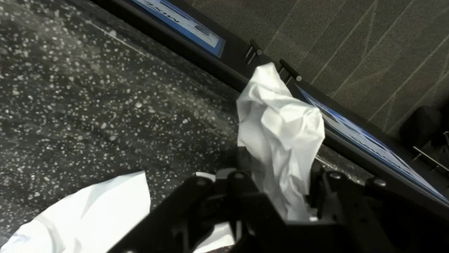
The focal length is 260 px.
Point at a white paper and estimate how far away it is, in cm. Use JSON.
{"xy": [281, 127], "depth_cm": 13.8}
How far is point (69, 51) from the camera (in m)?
0.15
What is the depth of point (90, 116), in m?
0.17
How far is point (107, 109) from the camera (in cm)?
16.6
